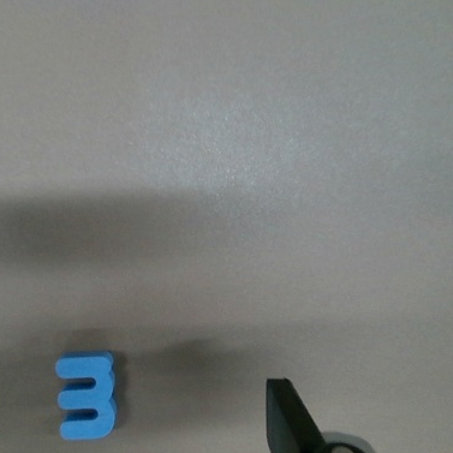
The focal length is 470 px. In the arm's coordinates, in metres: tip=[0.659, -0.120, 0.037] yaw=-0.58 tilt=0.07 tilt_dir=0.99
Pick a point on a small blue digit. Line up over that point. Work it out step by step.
Small blue digit: at (88, 400)
Going straight down, the gripper lands at: (135, 350)
Error right in the picture ~ -0.021 m
Error up in the picture ~ -0.020 m
Picture right, in the arm's axes = (cos(yaw), sin(yaw)) = (cos(-0.58), sin(-0.58)) = (0.836, -0.548)
Picture up, in the arm's axes = (-sin(yaw), cos(yaw)) = (0.548, 0.836)
Move = error right * picture right + error up * picture up = -0.021 * (0.836, -0.548) + (-0.020) * (0.548, 0.836) = (-0.029, -0.005) m
Target = tip + move = (0.659, -0.120) + (-0.029, -0.005) = (0.630, -0.125) m
Length of the move = sqrt((-0.029)**2 + (-0.005)**2) = 0.029 m
Lined up before the move (within 0.02 m)? 0.029 >= 0.02, so no
